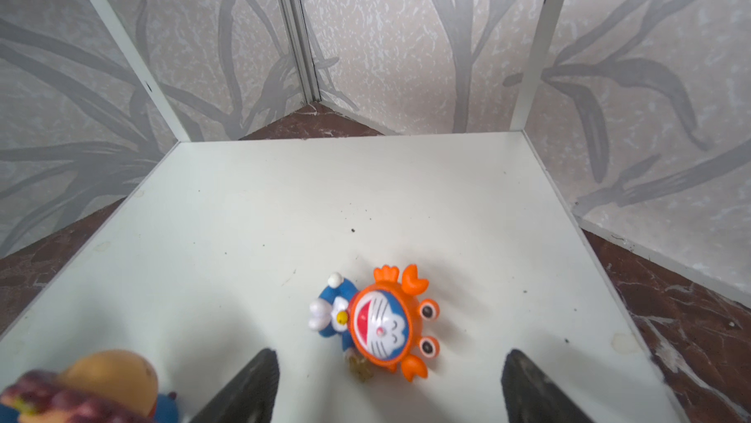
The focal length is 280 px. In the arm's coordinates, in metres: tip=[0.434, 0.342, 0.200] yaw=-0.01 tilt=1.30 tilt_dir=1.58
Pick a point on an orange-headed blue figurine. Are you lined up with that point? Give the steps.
Orange-headed blue figurine: at (376, 316)
Where the gripper would land if lowered vertically: (384, 370)
Gap right in the picture ~ -0.003 m
Gap up in the picture ~ 0.014 m
Picture right, in the arm's axes = (cos(yaw), sin(yaw)) = (cos(-0.01), sin(-0.01)) = (1.000, -0.010)
Picture up, in the arm's axes = (-sin(yaw), cos(yaw)) = (0.010, 1.000)
Move = gap right * picture right + gap up * picture up = -0.003 * (1.000, -0.010) + 0.014 * (0.010, 1.000) = (-0.003, 0.014) m
Goal = tip + move = (0.434, 0.342) + (-0.003, 0.014) = (0.431, 0.356) m
Length of the move = sqrt((-0.003)**2 + 0.014**2) = 0.014 m
Lined up (within 0.02 m)? 0.014 < 0.02, so yes
